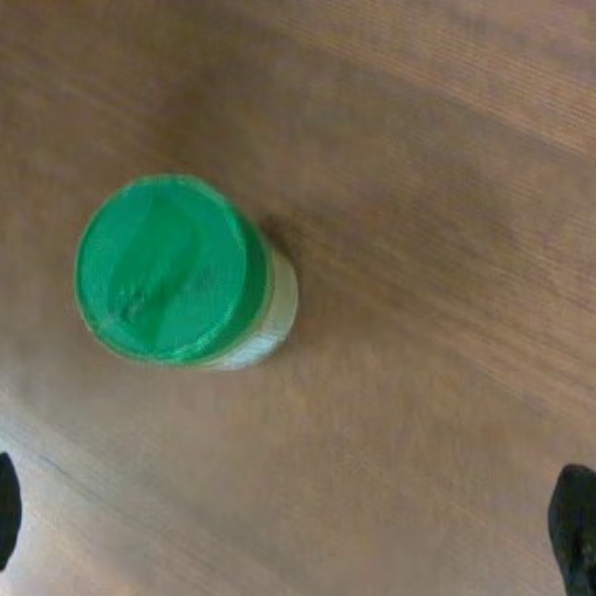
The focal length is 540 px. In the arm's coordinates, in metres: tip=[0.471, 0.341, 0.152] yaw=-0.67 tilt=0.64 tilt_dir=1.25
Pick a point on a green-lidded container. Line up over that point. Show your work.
Green-lidded container: at (186, 282)
Going straight down, the gripper lands at: (357, 431)
Offset right in the image: about -0.049 m
Offset up in the image: about 0.053 m
Image right, in the arm's axes = (cos(yaw), sin(yaw)) = (cos(-0.67), sin(-0.67)) = (0.784, -0.621)
Image up, in the arm's axes = (-sin(yaw), cos(yaw)) = (0.621, 0.784)
Move = offset right * image right + offset up * image up = -0.049 * (0.784, -0.621) + 0.053 * (0.621, 0.784) = (-0.006, 0.072) m
Goal = tip + move = (0.471, 0.341) + (-0.006, 0.072) = (0.465, 0.413) m
Length of the move = sqrt((-0.006)^2 + 0.072^2) = 0.072 m
Already lined up (within 0.02 m)? 0.072 >= 0.02, so no
